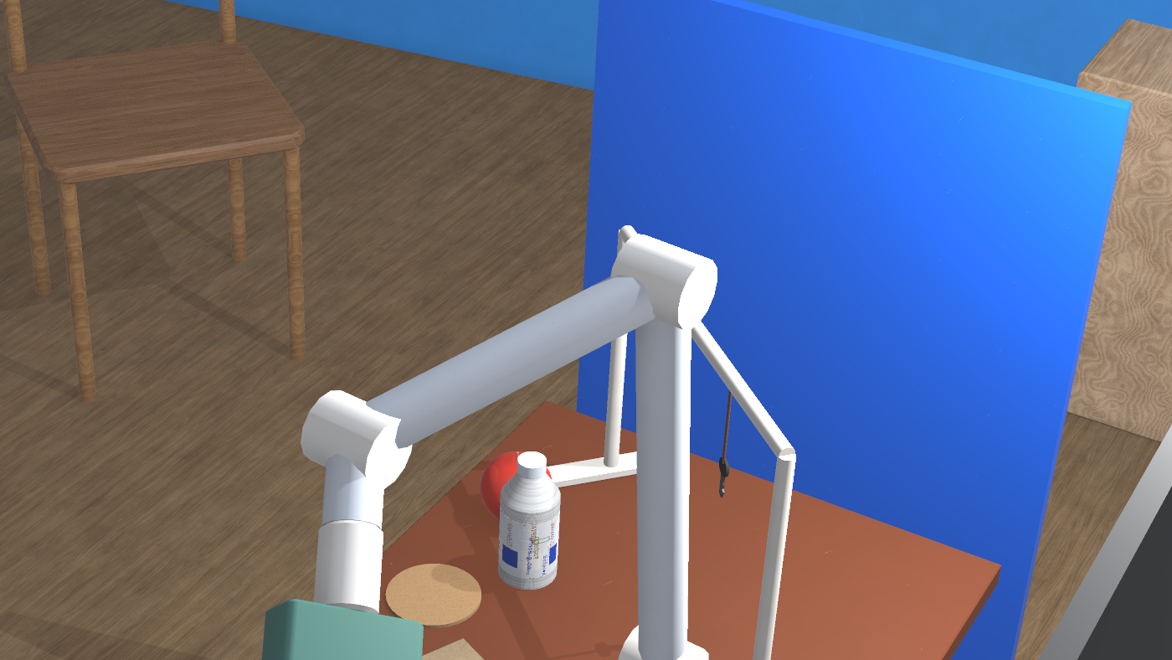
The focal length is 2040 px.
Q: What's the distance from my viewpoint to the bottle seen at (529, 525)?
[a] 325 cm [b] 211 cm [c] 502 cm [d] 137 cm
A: b
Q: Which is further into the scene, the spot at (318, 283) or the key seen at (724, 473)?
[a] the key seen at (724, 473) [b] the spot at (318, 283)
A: b
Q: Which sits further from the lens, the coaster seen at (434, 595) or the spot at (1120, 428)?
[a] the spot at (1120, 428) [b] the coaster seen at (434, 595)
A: a
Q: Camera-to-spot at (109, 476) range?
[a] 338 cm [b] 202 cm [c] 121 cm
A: a
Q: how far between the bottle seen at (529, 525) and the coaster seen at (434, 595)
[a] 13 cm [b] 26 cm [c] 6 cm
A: a
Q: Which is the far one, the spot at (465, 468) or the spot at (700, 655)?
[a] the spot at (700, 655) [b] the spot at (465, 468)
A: b
